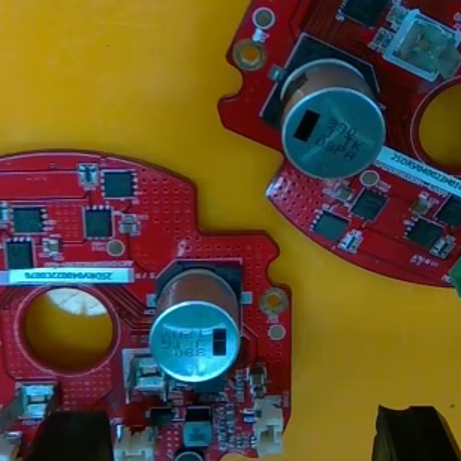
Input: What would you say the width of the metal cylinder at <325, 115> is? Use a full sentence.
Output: The real-world width of the metal cylinder at <325, 115> is close to 1.6 cm.
